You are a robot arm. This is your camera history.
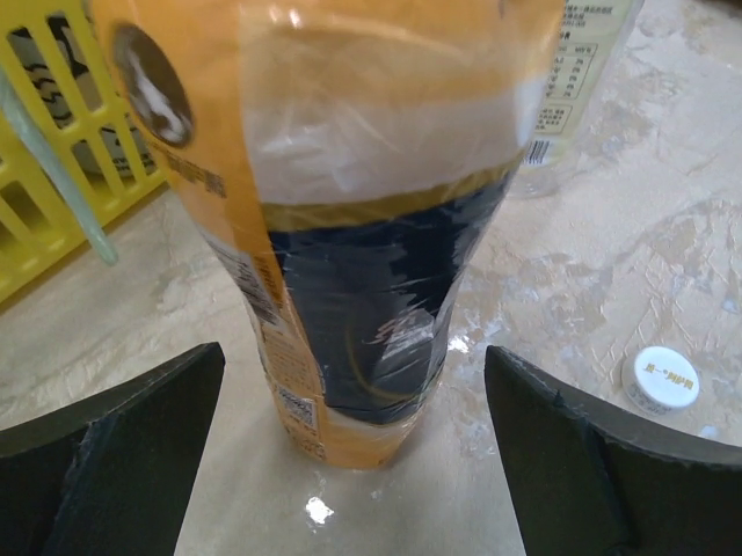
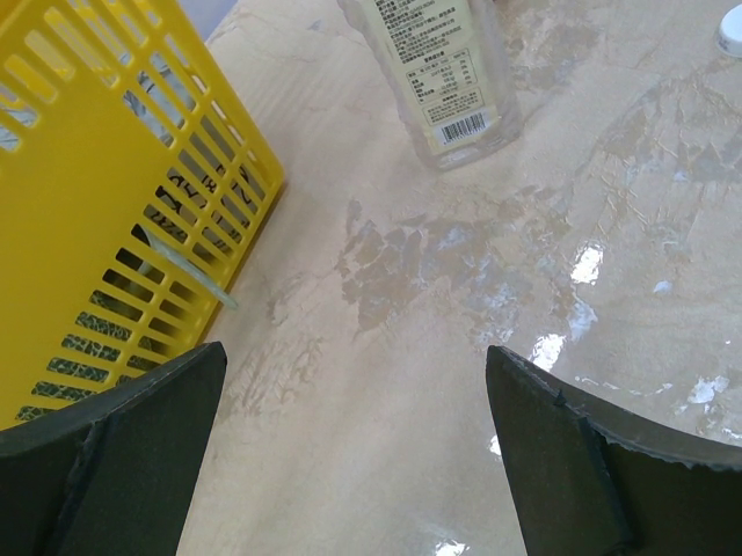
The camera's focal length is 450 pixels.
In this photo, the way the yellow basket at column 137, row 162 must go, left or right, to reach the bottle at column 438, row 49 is right.
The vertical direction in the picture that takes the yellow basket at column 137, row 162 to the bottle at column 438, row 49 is up.
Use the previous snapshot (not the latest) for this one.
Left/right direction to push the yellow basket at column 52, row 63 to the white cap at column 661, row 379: right.
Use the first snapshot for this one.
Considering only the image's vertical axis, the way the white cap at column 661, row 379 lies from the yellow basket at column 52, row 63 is down.
